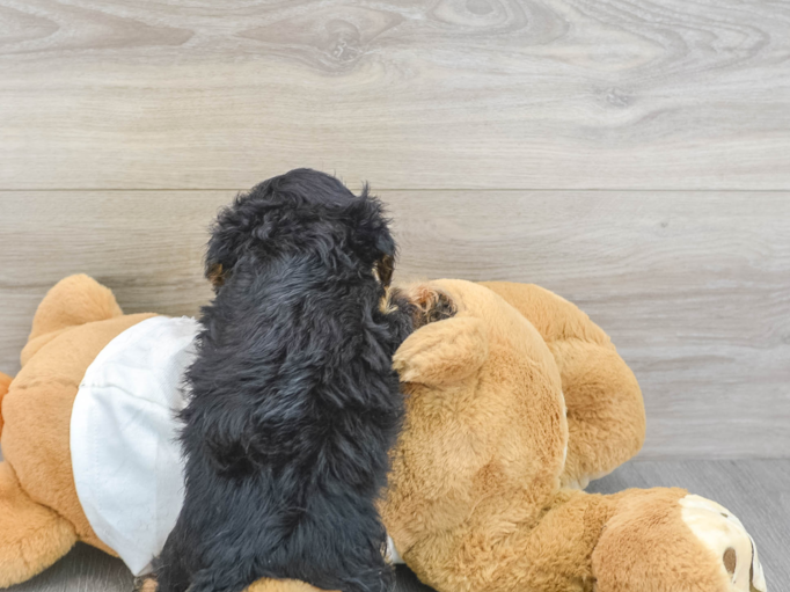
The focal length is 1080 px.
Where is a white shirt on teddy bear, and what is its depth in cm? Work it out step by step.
Pixel: (136, 437)
Edge pixels: (133, 571), (138, 323)
Apparent size = sqrt((138 - 133)**2 + (571 - 323)**2) = 248 px
True size ~ 16.9 cm
Distance = focal length * true size / apparent size = 1080 * 16.9 / 248 = 73.6 cm
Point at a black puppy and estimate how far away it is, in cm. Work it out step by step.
Pixel: (290, 413)
Edge pixels: (272, 576), (314, 173)
Apparent size = sqrt((314 - 272)**2 + (576 - 173)**2) = 405 px
True size ~ 24.7 cm
Distance = focal length * true size / apparent size = 1080 * 24.7 / 405 = 65.9 cm
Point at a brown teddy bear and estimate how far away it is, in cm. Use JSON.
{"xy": [438, 501], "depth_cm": 70.9}
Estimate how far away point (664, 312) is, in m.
0.91
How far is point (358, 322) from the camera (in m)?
0.67
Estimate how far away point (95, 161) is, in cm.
84.4
